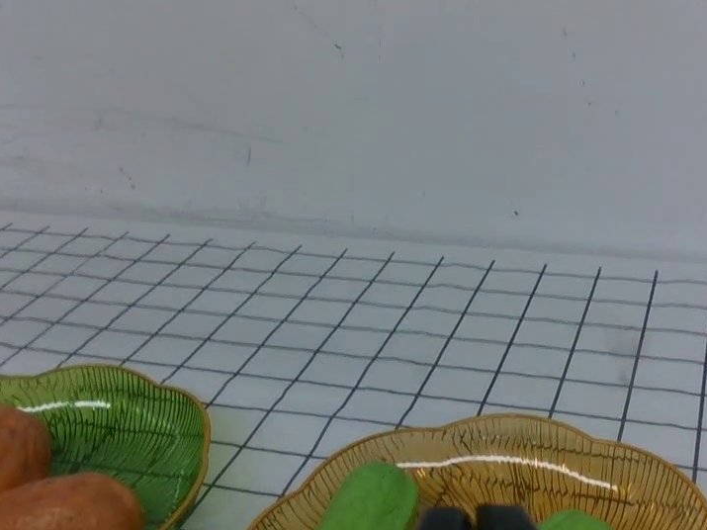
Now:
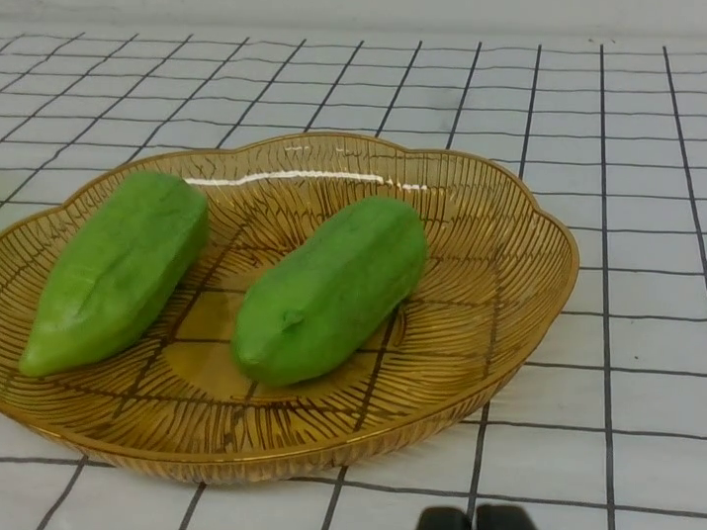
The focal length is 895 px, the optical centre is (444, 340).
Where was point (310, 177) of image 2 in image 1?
[506, 461]
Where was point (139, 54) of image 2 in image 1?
[349, 275]
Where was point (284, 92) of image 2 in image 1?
[475, 327]
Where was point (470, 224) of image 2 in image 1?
[652, 517]
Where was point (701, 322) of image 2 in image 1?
out of view
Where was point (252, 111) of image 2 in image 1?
[448, 349]
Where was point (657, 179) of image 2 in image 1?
out of view
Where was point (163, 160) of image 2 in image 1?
[381, 442]
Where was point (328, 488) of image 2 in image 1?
out of view
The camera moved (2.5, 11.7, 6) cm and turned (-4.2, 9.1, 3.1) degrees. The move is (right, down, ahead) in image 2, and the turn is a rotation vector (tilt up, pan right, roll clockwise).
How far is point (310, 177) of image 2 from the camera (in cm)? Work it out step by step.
Match in image 1: (506, 461)
Lens distortion: small
Without the rotation = (506, 461) rotated by (4.2, -9.1, -3.1) degrees = (368, 395)
Parallax in y = 395 - 177 = 218 px
Pixels from centre = 395 - 340 = 55 px
Depth = (focal length * move down - pixels from centre * move ahead) / parallax = (895 * 11.7 - 55 * 6) / 218 = (10471.5 - 330) / 218 = 10141.5 / 218 = 46.5 cm
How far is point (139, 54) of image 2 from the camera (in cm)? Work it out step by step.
Match in image 1: (349, 275)
Lens distortion: small
Without the rotation = (349, 275) rotated by (4.2, -9.1, -3.1) degrees = (195, 215)
Parallax in y = 215 - 54 = 161 px
Pixels from centre = 215 - 340 = -125 px
Depth = (focal length * move down - pixels from centre * move ahead) / parallax = (895 * 11.7 - (-125) * 6) / 161 = (10471.5 - (-750)) / 161 = 11221.5 / 161 = 69.7 cm
